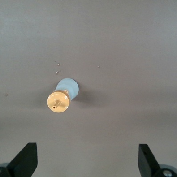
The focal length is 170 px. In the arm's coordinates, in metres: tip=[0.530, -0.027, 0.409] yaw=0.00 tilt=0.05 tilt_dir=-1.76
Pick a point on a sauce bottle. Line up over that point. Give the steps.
Sauce bottle: at (63, 96)
Going straight down, the gripper lands at: (97, 82)
Gap right in the picture ≈ -0.077 m
Gap up in the picture ≈ -0.007 m
Picture right, in the arm's axes = (cos(yaw), sin(yaw)) = (cos(0.00), sin(0.00)) = (1.000, 0.000)
Picture up, in the arm's axes = (-sin(yaw), cos(yaw)) = (0.000, 1.000)
Move = gap right · picture right + gap up · picture up = -0.077 · (1.000, 0.000) + (-0.007) · (0.000, 1.000) = (-0.077, -0.007) m
New position = tip + move = (0.530, -0.027) + (-0.077, -0.007) = (0.453, -0.034) m
Length of the move = √((-0.077)² + (-0.007)²) = 0.077 m
Lined up already (within 0.02 m)? 0.077 ≥ 0.02, so no
